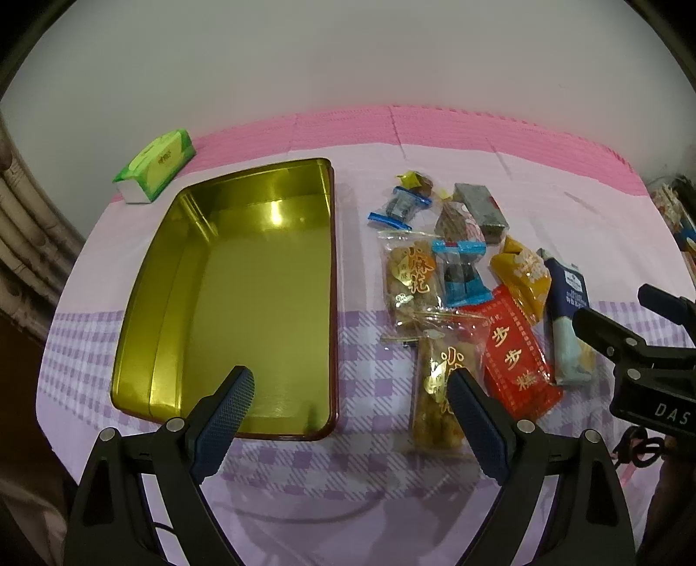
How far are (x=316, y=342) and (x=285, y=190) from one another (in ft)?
0.55

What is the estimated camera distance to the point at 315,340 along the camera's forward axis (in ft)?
0.64

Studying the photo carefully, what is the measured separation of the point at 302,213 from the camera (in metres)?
0.26

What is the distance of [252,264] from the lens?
0.773ft

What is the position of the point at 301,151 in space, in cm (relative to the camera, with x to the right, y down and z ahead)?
(-6.6, -19.9, 33.0)

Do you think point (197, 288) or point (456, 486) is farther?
point (197, 288)

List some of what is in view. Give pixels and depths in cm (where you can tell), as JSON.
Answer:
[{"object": "yellow pack", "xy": [522, 274], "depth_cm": 17.7}, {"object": "red cake pack", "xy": [513, 357], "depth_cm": 16.3}, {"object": "green tissue pack", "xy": [155, 166], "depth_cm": 30.3}, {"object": "empty gold toffee tin", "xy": [183, 348], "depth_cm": 19.8}, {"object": "curtain", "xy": [26, 244]}, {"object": "blue soda cracker pack", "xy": [566, 314], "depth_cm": 16.1}]

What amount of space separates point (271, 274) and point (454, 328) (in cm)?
15.6

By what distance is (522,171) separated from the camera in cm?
28.6

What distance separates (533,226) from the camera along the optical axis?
9.28 inches

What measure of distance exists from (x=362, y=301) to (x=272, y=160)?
0.836 feet

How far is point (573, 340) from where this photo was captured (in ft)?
0.49

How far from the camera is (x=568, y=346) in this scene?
0.486ft

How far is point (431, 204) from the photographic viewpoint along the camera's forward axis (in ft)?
0.84

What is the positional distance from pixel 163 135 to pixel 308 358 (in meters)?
0.47

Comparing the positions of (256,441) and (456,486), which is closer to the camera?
(456,486)

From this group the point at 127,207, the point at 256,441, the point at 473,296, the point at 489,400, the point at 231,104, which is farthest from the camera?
the point at 231,104

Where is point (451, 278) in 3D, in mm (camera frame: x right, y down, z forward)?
(76, -12, 190)
